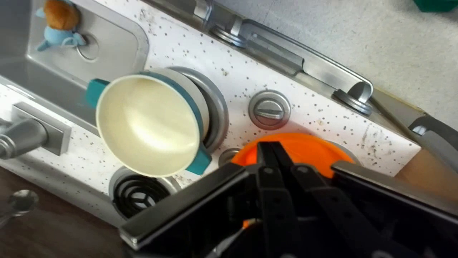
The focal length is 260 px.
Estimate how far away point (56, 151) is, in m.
0.425
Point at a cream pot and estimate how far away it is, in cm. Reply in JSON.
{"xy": [146, 123], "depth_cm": 35.6}
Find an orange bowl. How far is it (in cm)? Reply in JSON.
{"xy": [311, 152], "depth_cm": 31.2}
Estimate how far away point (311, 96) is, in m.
0.321
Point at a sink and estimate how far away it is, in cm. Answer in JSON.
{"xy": [114, 38], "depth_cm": 40.5}
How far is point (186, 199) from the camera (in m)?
0.101
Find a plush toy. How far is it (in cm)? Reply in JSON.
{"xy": [60, 23], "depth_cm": 39.2}
